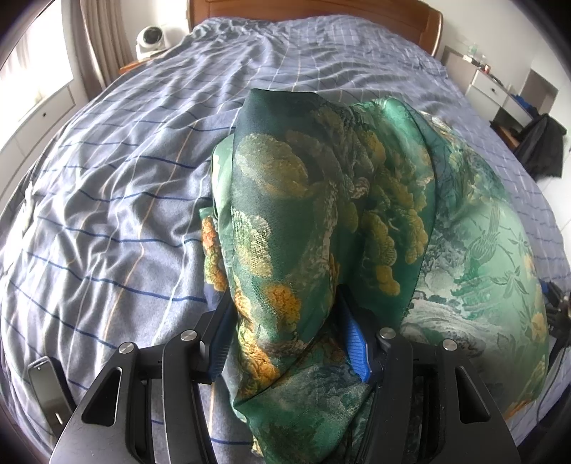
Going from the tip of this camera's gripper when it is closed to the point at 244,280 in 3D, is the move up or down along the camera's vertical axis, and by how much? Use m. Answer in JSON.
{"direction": "up", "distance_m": 0.019}

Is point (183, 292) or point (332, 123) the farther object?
point (183, 292)

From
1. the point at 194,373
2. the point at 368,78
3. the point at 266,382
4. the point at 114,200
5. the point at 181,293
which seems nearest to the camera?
the point at 194,373

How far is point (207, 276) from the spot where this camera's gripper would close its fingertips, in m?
0.056

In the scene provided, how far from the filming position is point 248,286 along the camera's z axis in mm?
78

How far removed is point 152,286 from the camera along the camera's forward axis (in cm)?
14.4

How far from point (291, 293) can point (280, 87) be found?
404 millimetres

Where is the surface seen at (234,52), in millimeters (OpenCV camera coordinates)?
(-171, -632, 545)

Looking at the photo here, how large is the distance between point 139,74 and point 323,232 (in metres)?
0.757

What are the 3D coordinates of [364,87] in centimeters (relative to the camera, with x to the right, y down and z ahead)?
(19.0, -35.9, 41.5)

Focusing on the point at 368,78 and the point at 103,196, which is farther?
the point at 368,78

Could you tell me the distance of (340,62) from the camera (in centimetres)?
56.3

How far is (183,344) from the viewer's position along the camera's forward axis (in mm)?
68

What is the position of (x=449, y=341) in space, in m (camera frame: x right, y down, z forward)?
(0.063, 0.040, 0.060)

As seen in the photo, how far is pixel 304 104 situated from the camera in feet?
0.263

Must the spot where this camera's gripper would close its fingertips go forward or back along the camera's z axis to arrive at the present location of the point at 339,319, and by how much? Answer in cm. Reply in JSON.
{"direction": "back", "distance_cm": 3.6}

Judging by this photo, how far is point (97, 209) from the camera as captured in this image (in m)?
0.184

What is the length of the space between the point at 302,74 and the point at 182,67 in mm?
355

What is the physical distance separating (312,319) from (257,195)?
5.1 cm

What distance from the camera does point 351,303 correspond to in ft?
0.304

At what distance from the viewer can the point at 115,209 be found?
0.592 feet

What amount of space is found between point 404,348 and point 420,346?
0.47 inches

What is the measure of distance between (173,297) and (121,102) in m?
0.461

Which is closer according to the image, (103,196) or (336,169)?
(336,169)

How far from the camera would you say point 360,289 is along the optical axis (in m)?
0.114

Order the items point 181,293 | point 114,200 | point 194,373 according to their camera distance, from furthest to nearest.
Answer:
point 114,200, point 181,293, point 194,373

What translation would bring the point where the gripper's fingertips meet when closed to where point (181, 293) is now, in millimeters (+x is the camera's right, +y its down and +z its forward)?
(-74, 5, 12)
